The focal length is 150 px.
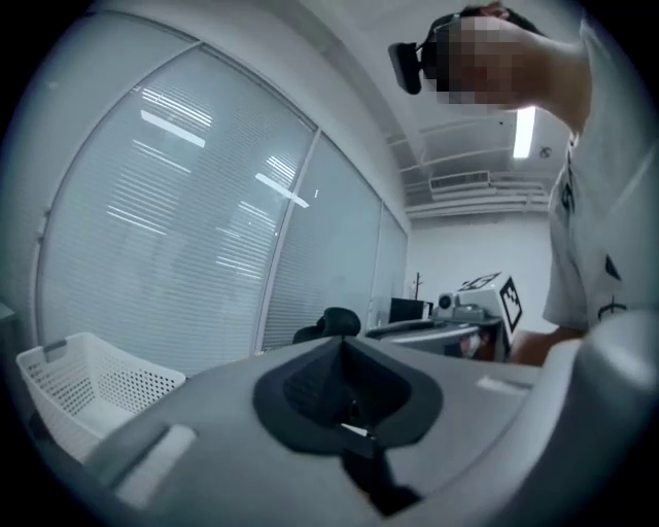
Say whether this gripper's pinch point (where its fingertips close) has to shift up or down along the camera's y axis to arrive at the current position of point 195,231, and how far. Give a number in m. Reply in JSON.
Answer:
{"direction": "up", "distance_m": 0.184}

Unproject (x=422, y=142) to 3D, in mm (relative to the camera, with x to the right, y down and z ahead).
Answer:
(1201, -1628, 1631)

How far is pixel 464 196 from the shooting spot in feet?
6.038

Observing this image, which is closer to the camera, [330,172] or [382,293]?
[330,172]

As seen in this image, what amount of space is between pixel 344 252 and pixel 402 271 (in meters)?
1.416

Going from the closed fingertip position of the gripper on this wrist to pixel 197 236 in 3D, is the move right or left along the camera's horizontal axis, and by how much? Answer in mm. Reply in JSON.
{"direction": "left", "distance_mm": 590}

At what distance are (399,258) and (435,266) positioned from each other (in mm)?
661

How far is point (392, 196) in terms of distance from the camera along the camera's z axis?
79.71 inches

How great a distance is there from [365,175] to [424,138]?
3.838 ft

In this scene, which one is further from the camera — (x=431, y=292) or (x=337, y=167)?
(x=431, y=292)

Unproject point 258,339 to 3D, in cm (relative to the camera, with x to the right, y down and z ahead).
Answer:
(-39.2, 40.4, 71.1)

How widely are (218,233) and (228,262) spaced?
0.142 m

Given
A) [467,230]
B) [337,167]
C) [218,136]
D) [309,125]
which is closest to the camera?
[218,136]

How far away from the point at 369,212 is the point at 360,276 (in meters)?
0.665

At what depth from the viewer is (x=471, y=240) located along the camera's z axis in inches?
79.90

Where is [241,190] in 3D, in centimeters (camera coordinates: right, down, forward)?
(-45.9, -35.1, 66.1)

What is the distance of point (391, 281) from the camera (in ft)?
6.455

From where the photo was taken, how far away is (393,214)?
2020 millimetres

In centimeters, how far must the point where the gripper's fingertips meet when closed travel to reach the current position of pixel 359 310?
138.8

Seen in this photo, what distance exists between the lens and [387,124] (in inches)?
66.26

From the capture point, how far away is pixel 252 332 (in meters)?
0.702

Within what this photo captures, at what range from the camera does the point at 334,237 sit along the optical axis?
1.153 meters

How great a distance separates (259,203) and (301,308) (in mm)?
653

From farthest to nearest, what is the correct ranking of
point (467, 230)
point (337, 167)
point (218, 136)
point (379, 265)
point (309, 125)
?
point (467, 230)
point (379, 265)
point (337, 167)
point (309, 125)
point (218, 136)

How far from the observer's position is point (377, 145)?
1728 millimetres

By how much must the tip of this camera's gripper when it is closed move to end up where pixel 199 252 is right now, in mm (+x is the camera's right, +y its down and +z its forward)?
(-582, -92, 426)

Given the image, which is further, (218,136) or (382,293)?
(382,293)
